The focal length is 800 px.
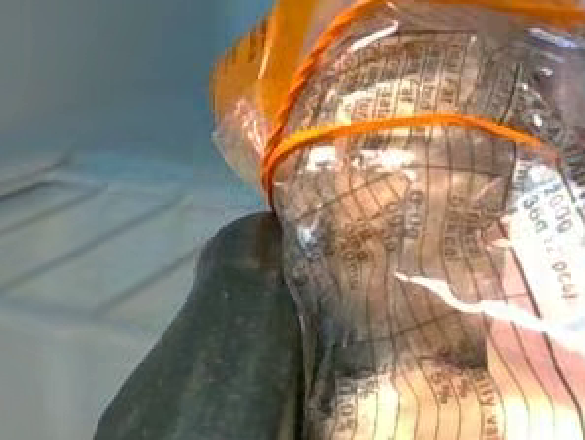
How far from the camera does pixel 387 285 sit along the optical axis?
0.065m

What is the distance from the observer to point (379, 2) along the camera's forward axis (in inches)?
3.04

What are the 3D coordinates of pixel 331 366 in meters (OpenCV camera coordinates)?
(0.003, 0.012, 0.067)

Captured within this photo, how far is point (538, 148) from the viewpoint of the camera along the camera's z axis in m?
0.066

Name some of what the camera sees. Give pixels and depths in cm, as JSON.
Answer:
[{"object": "rolled snack bag", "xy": [479, 194], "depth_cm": 6.5}]

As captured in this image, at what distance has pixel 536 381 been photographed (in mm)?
58

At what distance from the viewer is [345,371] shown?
6.6 cm

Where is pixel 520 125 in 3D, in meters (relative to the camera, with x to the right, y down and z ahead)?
(0.020, -0.008, 0.067)

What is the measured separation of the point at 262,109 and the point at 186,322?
2.9cm

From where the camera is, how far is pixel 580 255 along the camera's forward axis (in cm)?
5.9

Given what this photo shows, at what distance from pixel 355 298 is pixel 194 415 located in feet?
0.052

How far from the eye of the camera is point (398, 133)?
69mm

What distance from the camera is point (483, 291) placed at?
0.061m
